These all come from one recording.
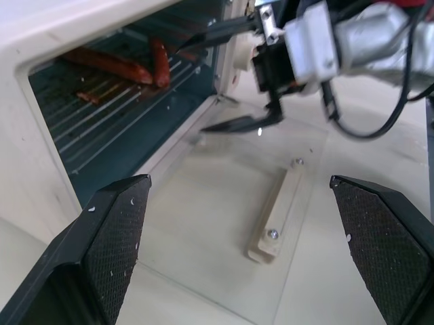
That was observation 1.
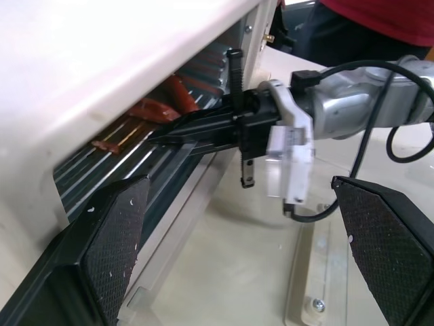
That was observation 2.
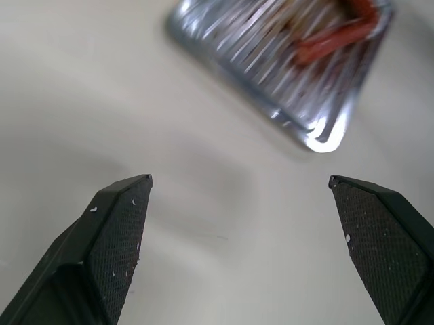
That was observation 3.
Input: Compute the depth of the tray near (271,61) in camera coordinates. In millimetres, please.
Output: 194
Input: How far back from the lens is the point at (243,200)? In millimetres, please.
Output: 151
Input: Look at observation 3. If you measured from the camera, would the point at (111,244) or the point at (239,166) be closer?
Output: point at (111,244)
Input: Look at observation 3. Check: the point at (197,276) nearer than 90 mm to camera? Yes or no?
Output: no
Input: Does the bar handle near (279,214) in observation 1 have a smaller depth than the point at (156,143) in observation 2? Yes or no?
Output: no
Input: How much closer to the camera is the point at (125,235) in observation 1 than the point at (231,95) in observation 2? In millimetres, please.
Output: 130
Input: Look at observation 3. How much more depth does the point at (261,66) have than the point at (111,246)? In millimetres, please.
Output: 122
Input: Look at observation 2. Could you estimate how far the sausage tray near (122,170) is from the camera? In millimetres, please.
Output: 212
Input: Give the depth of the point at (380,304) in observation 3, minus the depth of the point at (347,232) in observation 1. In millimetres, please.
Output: -21
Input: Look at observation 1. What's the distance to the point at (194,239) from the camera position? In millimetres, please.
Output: 252
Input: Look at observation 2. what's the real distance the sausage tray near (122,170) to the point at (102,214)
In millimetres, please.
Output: 152
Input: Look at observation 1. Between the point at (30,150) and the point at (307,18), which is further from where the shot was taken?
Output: point at (307,18)
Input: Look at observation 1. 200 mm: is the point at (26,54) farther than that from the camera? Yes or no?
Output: no
